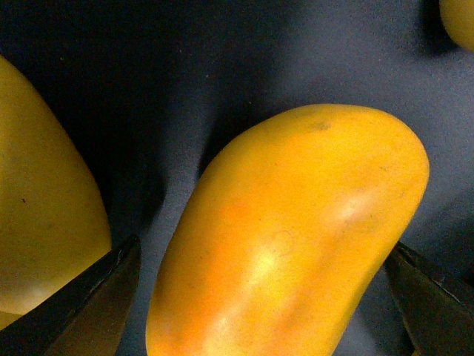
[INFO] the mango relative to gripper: 6 mm to the right, 25 mm up, 23 mm back
